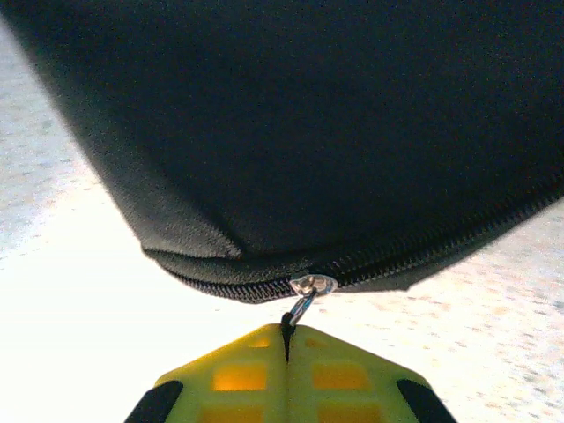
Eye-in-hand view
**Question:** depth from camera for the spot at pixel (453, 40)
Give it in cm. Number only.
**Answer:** 16

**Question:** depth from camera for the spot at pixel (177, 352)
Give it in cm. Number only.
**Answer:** 21

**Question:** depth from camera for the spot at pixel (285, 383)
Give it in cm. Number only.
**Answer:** 6

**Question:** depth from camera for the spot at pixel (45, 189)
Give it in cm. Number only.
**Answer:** 23

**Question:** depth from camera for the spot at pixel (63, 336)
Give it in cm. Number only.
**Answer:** 22

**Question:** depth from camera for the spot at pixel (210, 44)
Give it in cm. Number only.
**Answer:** 17

